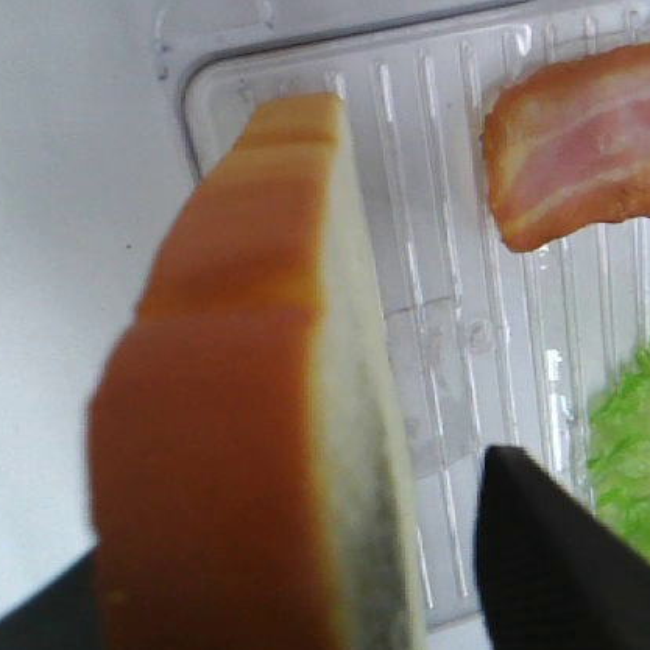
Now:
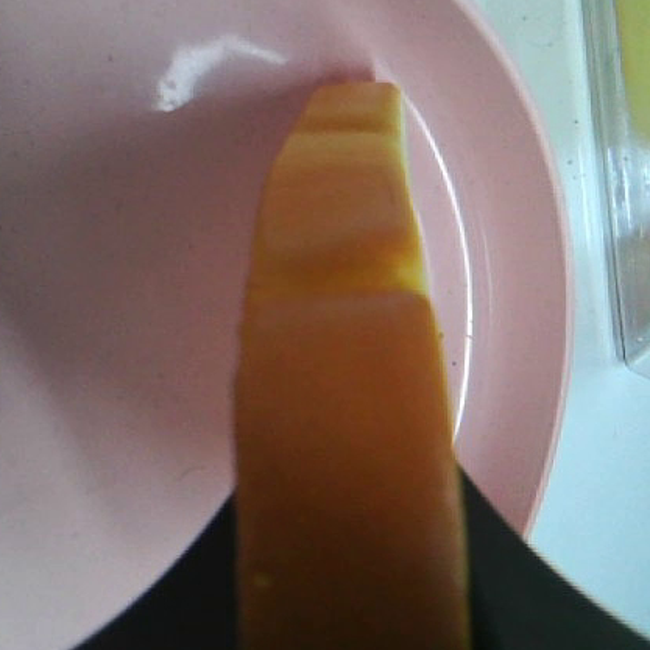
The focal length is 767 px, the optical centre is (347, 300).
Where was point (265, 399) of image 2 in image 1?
moved
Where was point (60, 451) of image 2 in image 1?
out of view
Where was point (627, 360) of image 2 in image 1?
out of view
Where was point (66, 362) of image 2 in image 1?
out of view
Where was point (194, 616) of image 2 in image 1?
on the gripper
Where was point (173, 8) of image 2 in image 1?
out of view
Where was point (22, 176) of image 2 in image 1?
out of view
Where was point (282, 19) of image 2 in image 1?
out of view
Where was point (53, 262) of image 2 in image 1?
out of view
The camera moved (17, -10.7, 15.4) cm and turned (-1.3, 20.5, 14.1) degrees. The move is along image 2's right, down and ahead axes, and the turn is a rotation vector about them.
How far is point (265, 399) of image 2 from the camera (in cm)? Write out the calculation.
In image 1: it moved, so can't triangulate
Depth by eye ≈ 6.5 cm
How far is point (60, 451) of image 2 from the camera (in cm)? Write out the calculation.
In image 1: out of view, so can't triangulate
Depth by eye ≈ 15.4 cm
